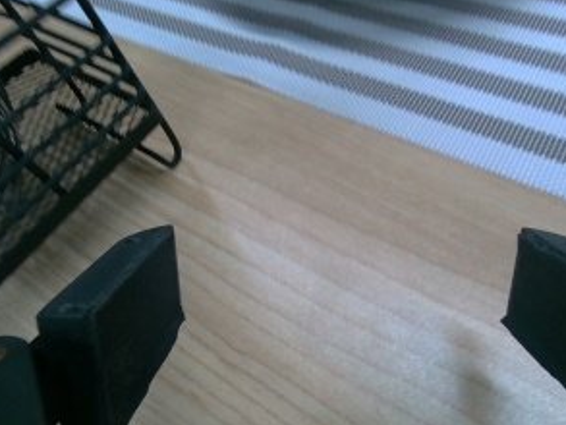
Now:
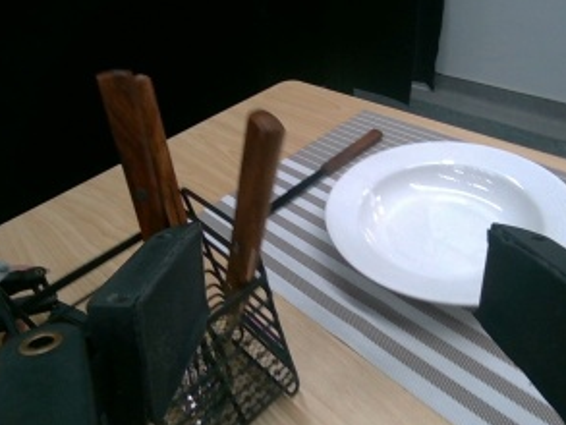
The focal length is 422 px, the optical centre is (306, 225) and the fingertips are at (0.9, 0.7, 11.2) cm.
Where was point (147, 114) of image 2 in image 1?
out of view
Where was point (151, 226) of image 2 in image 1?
out of view
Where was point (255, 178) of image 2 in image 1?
out of view
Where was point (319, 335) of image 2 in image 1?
[207, 80]
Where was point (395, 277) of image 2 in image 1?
out of view
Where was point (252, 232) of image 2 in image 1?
out of view
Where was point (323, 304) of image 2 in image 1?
[209, 40]
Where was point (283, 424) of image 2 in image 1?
[155, 204]
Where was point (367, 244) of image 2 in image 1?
out of view
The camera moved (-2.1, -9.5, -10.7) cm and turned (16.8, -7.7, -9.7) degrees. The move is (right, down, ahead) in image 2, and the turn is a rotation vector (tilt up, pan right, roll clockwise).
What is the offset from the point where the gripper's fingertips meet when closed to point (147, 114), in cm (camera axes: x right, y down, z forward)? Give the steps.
Match in image 1: out of view, so can't triangulate
Estimated depth ≈ 21.4 cm
Right of the camera = (x - centre x) × depth / focal length = (147 - 306) × 21.4 / 422 = -8.1 cm
Down from the camera = (y - centre y) × depth / focal length = (114 - 225) × 21.4 / 422 = -5.6 cm
From the fingertips = (right, down, depth) - fingertips = (-8.1, -5.6, 21.4) - (0.9, 0.7, 11.2) = (-9.0, -6.3, 10.2) cm
Between the fingers? no
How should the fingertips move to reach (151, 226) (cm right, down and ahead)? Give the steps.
Match in image 1: out of view, so can't triangulate
Estimated depth ≈ 22.6 cm
Right of the camera = (x - centre x) × depth / focal length = (151 - 306) × 22.6 / 422 = -8.3 cm
Down from the camera = (y - centre y) × depth / focal length = (226 - 225) × 22.6 / 422 = 0.1 cm
From the fingertips = (right, down, depth) - fingertips = (-8.3, 0.1, 22.6) - (0.9, 0.7, 11.2) = (-9.2, -0.6, 11.4) cm
Between the fingers? no
